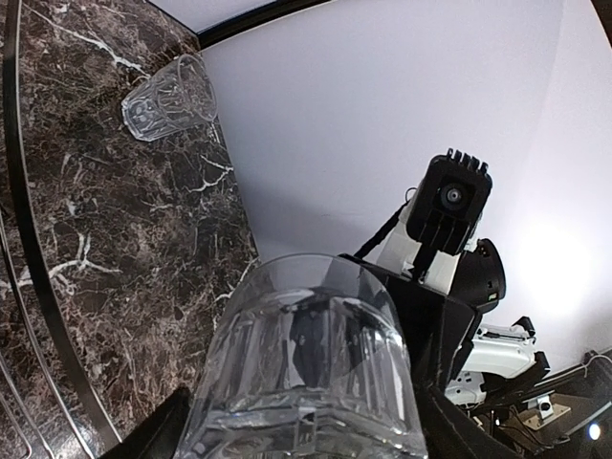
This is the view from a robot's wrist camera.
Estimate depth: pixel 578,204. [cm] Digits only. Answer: 54.0
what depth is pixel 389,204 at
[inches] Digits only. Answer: 25.0
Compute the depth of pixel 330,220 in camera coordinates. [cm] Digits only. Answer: 66.4
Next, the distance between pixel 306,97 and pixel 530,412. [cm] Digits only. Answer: 94.8
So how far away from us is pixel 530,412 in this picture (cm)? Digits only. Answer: 61.3
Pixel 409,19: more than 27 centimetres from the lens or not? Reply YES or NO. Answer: YES.
